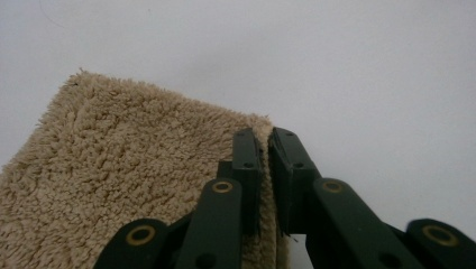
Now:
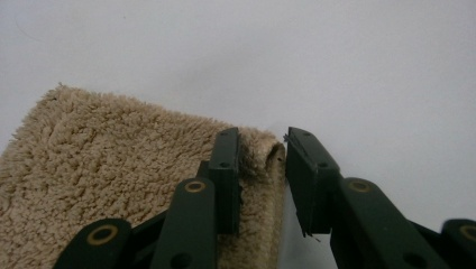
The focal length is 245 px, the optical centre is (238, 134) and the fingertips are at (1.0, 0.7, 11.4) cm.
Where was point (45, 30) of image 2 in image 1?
[69, 17]
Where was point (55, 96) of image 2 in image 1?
[76, 82]
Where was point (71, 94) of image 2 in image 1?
[91, 80]
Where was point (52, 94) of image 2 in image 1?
[73, 80]
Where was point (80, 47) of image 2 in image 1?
[103, 36]
